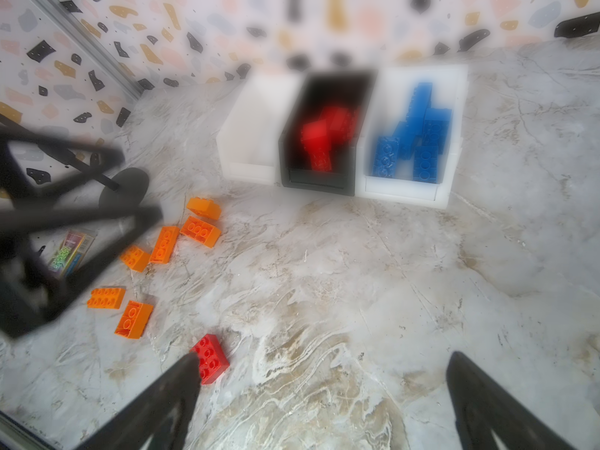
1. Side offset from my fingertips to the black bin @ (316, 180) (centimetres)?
left 0.7
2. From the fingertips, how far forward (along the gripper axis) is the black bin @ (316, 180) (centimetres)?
30.4
